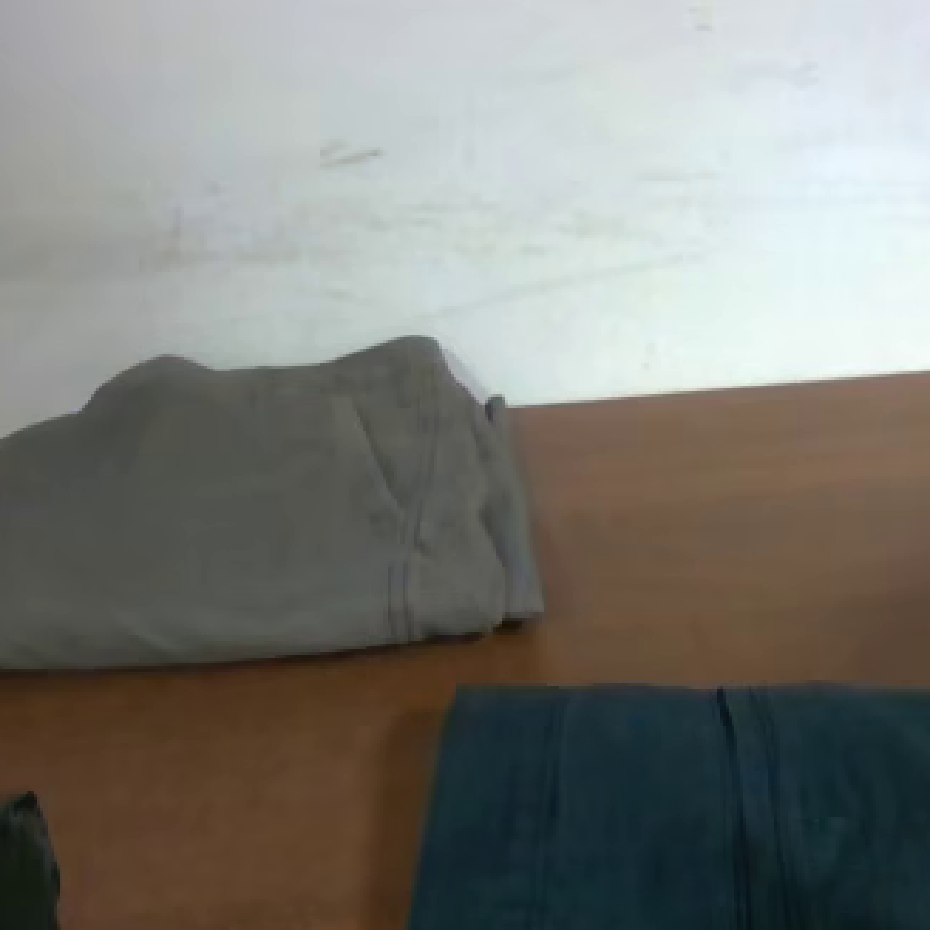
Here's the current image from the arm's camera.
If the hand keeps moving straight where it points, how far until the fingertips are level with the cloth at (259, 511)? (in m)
0.343 m along the approach axis.
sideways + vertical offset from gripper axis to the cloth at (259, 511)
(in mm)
The sideways and vertical offset from the gripper's axis to the cloth at (259, 511) is 123 mm to the left and 130 mm down.
